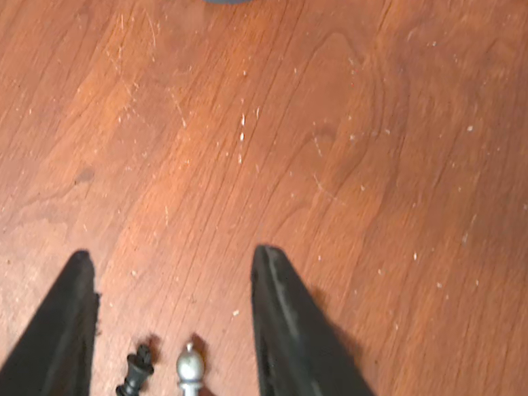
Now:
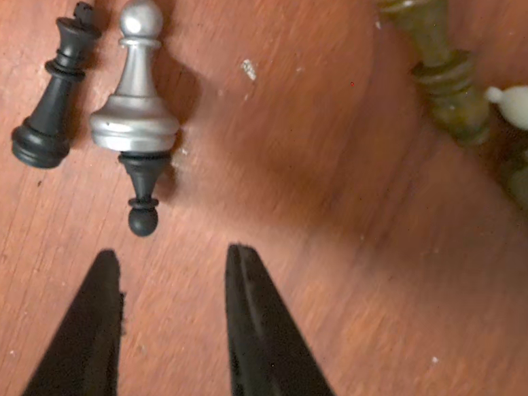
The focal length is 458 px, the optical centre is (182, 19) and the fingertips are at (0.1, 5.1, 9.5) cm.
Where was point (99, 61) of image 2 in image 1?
[150, 387]
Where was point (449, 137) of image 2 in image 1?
out of view
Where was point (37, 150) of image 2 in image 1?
out of view
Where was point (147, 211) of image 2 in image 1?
out of view
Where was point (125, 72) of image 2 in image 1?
out of view
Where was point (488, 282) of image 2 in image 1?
out of view
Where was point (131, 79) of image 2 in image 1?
out of view
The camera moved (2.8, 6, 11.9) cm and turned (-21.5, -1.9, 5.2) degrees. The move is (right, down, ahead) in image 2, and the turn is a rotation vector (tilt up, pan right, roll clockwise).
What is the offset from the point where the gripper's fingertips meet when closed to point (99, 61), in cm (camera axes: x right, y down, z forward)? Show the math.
In image 1: (150, 387)
Lens distortion: small, but non-square pixels can throw off triangulation
Estimated depth ≈ 14.3 cm
Right of the camera = (x - centre x) × depth / focal length = (99 - 182) × 14.3 / 458 = -2.6 cm
Down from the camera = (y - centre y) × depth / focal length = (61 - 19) × 14.3 / 458 = 1.3 cm
Offset = (right, down, depth) - fingertips = (-2.6, 1.3, 14.3) - (0.1, 5.1, 9.5) = (-2.7, -3.8, 4.8) cm
If I closed now, would that point be between the fingertips? no
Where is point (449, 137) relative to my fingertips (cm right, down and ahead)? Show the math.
In image 1: out of view, so can't triangulate
Estimated depth ≈ 11.9 cm
Right of the camera ≈ 7.0 cm
Down from the camera ≈ 2.9 cm
Offset = (right, down, depth) - fingertips = (7.0, 2.9, 11.9) - (0.1, 5.1, 9.5) = (6.9, -2.2, 2.4) cm
If I closed now, would that point be between the fingertips? no
